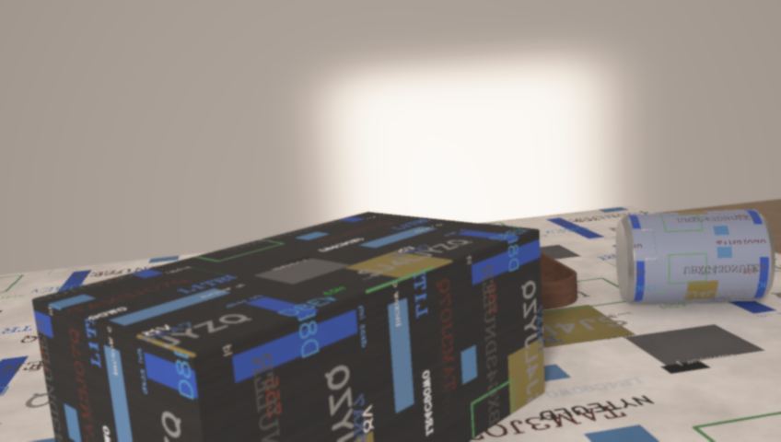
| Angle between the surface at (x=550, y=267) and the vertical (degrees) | 0 |
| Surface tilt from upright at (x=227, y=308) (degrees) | 90 |
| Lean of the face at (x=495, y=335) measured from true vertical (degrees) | 0 |
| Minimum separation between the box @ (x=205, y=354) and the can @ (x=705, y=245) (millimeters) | 165 |
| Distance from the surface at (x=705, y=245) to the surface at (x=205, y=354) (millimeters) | 441 |
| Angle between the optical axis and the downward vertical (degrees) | 79 |
